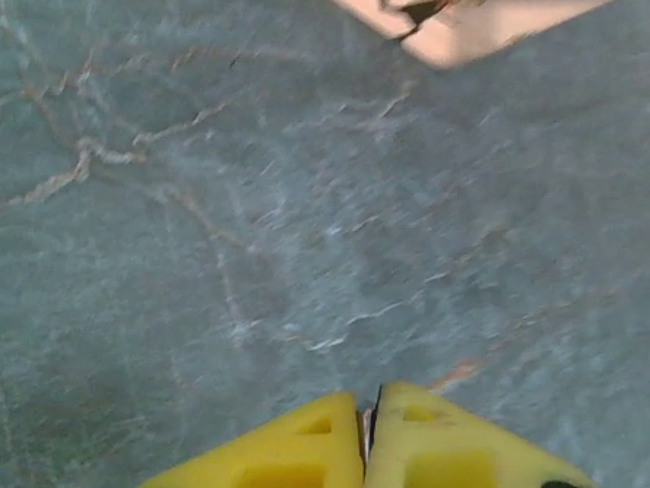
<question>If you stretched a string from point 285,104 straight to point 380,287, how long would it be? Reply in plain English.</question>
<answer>That's roughly 0.060 m.</answer>
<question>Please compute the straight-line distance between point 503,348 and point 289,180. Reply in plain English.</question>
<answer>It comes to 0.103 m.</answer>
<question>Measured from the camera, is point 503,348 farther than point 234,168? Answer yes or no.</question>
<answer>Yes</answer>
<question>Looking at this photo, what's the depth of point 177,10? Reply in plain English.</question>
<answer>The depth is 0.142 m.</answer>
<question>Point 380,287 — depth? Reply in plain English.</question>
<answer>Roughly 0.173 m from the viewpoint.</answer>
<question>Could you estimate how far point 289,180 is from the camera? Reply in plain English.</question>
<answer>Roughly 0.157 m.</answer>
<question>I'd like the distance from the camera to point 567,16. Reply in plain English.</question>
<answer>Estimated at 0.157 m.</answer>
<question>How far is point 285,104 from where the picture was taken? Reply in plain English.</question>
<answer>The camera is 0.159 m from point 285,104.</answer>
